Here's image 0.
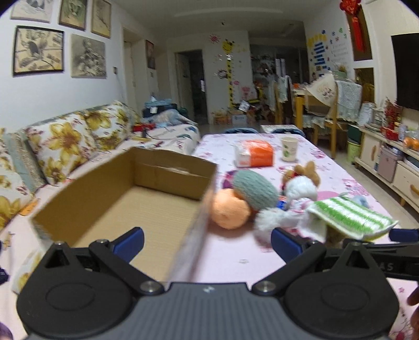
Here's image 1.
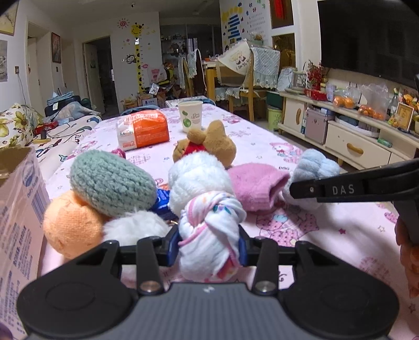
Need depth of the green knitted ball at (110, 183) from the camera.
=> approx. 0.142 m
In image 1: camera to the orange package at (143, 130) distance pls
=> approx. 0.383 m
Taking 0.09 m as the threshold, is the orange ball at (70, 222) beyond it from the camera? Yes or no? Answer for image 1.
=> yes
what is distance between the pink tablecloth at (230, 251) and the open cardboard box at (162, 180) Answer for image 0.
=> approx. 0.206 m
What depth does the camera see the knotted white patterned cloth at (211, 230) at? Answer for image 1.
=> approx. 0.110 m
